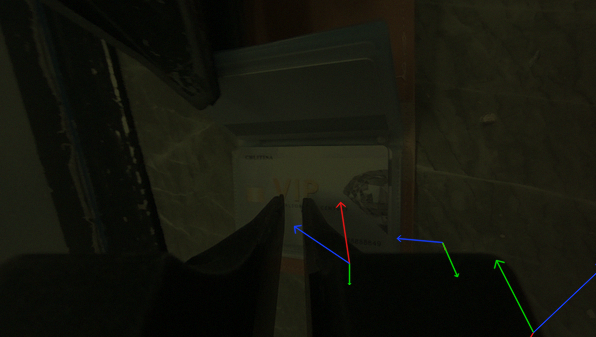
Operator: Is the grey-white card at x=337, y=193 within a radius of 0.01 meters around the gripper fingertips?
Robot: no
